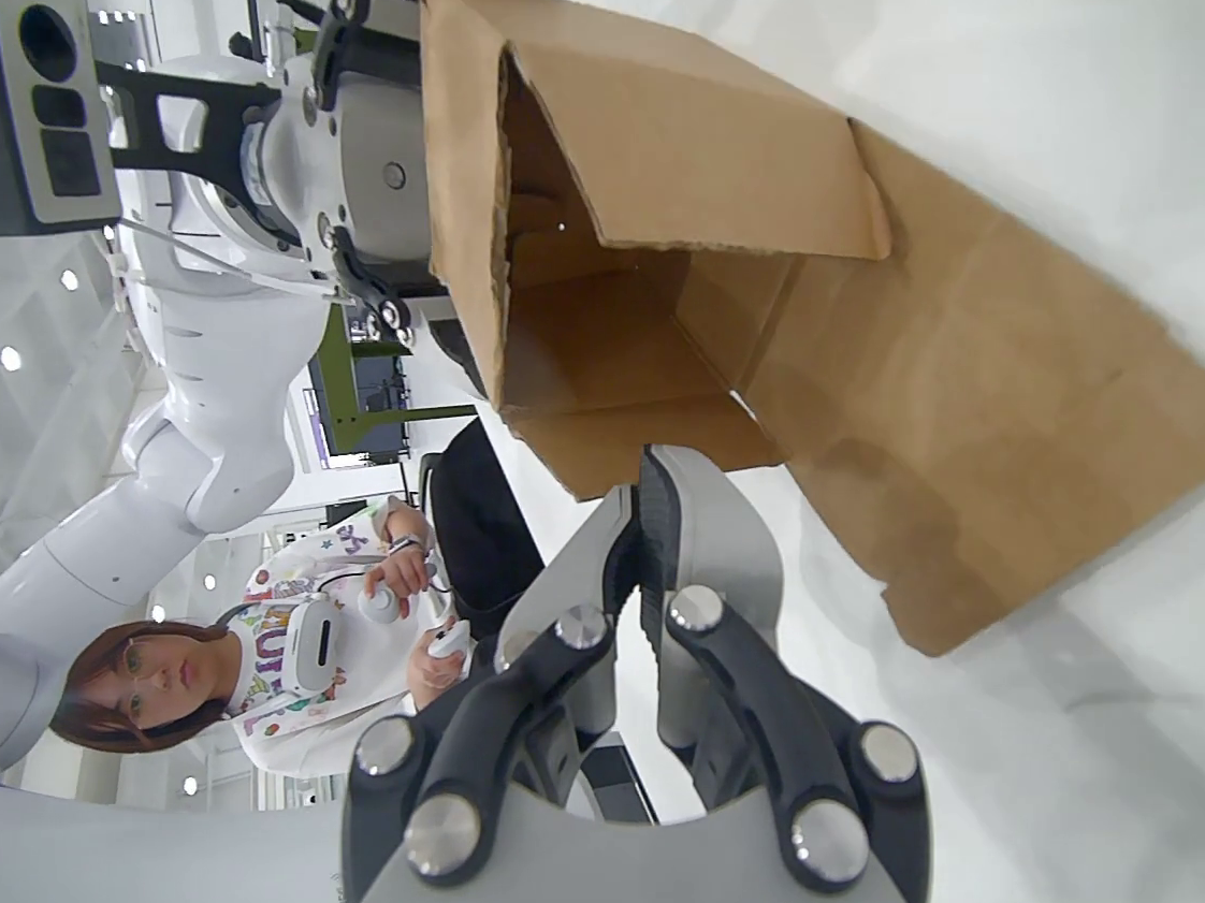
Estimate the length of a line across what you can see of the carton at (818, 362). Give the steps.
True size ≈ 17.0 cm
Edges: (428, 153), (1131, 531)
Size in pixels = √((1131 − 428)² + (531 − 153)²) = 798 px
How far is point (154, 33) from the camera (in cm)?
403.9
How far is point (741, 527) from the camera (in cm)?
9.3
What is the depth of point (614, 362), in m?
0.171
